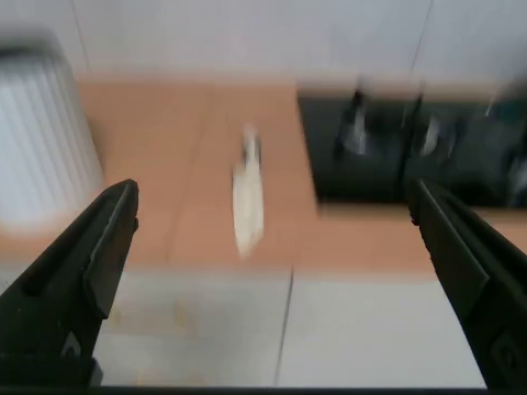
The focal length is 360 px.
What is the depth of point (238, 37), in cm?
81.7
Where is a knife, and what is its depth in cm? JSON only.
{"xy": [248, 195], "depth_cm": 50.7}
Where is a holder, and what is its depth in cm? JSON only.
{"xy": [9, 126], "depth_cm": 37.1}
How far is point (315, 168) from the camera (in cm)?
58.2
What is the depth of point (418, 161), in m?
0.60
